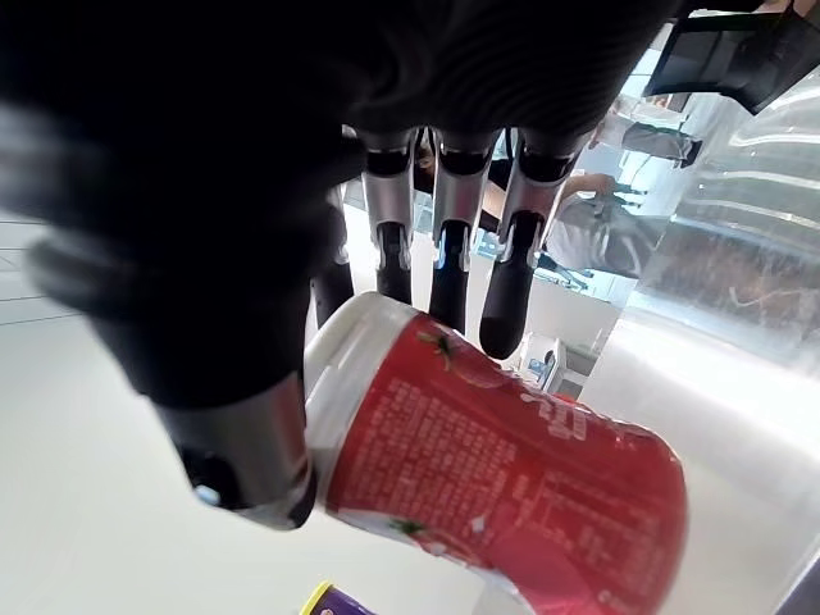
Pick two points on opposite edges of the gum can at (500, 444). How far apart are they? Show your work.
Physical size ≈ 5.1 cm
Edges: (444, 558), (532, 380)
Apparent size = √((532 − 444)² + (558 − 380)²) = 199 px
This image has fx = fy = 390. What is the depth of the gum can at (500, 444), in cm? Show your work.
Depth = focal length × physical size / apparent size = 390 × 5.1 / 199 = 10.0 cm
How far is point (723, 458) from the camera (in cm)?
26.5
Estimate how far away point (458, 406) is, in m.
0.10
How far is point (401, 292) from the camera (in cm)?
15.8
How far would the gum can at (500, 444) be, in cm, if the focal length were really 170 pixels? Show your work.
Depth = focal length × physical size / apparent size = 170 × 5.1 / 199 = 4.4 cm
